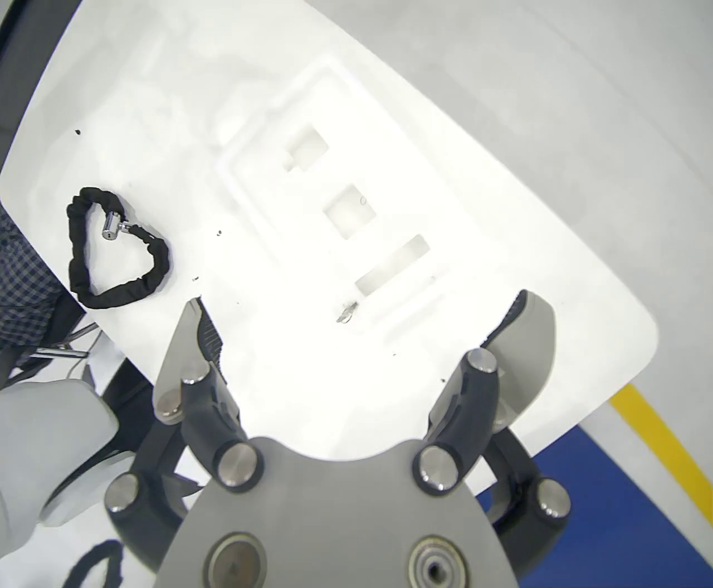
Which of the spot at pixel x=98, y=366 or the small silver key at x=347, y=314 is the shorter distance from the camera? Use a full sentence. Of the spot at pixel x=98, y=366 and the small silver key at x=347, y=314, the camera is closer to the small silver key at x=347, y=314.
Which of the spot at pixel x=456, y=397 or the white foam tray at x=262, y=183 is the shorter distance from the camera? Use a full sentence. Of the spot at pixel x=456, y=397 and the white foam tray at x=262, y=183, the camera is closer to the spot at pixel x=456, y=397.
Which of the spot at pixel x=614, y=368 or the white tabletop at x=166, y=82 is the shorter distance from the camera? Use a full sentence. Of the spot at pixel x=614, y=368 and the white tabletop at x=166, y=82, the camera is closer to the spot at pixel x=614, y=368.
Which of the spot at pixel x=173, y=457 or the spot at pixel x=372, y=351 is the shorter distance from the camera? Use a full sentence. Of the spot at pixel x=173, y=457 and the spot at pixel x=372, y=351, the camera is closer to the spot at pixel x=173, y=457.
